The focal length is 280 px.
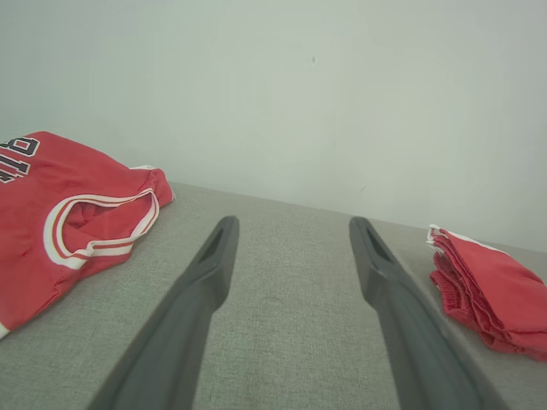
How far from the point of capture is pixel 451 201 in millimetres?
674

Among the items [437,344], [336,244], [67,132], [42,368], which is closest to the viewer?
[437,344]

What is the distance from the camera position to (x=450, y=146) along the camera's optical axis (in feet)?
2.032

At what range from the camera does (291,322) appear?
0.797 feet

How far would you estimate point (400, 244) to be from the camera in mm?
412

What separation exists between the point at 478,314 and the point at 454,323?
27mm

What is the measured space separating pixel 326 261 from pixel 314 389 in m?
0.153

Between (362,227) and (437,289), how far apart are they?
0.948 ft

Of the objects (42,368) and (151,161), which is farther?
(151,161)

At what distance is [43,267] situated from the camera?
0.237 meters

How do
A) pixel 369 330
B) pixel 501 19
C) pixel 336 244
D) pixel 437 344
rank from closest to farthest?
pixel 437 344 → pixel 369 330 → pixel 336 244 → pixel 501 19

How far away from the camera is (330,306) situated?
0.874 ft

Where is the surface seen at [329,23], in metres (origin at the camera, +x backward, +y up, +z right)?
(-0.532, 0.352, 0.108)

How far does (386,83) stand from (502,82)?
25.7cm

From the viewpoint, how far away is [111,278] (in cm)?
25.3

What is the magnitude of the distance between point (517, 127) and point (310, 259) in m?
0.633

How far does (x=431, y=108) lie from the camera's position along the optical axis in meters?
0.588

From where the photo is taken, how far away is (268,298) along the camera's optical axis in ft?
0.862

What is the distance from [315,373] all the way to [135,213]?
0.869ft

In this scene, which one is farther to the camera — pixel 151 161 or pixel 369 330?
pixel 151 161

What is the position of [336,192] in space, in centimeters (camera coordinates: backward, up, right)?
(-66.9, 3.0, 15.5)

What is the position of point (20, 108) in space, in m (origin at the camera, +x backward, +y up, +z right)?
(-0.597, 0.209, -0.545)

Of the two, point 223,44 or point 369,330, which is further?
point 223,44
